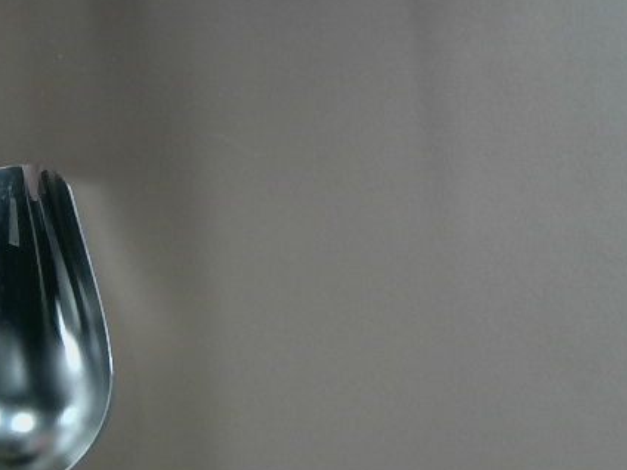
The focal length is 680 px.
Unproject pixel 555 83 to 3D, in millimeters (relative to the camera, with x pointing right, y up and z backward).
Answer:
(114, 72, -326)

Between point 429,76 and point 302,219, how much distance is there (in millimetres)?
91

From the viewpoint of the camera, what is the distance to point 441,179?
0.329 metres

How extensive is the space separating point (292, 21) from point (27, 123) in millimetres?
136

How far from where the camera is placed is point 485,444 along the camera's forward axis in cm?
33.9

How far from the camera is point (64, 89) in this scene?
32.4 cm

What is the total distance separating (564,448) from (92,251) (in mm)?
250

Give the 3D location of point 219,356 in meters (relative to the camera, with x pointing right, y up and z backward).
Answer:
(-0.046, -0.060, -0.334)

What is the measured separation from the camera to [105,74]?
0.324 metres

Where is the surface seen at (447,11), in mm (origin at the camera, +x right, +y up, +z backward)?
(63, 106, -323)

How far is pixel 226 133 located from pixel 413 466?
18.6cm

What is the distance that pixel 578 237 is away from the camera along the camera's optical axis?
332 mm

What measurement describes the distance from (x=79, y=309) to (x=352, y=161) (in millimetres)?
145

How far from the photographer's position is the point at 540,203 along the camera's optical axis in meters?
0.330

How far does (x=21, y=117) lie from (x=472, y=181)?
8.62 inches

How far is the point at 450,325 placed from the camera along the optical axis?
33.4 centimetres

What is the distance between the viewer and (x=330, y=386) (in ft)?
1.101

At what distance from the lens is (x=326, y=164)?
32.8 centimetres
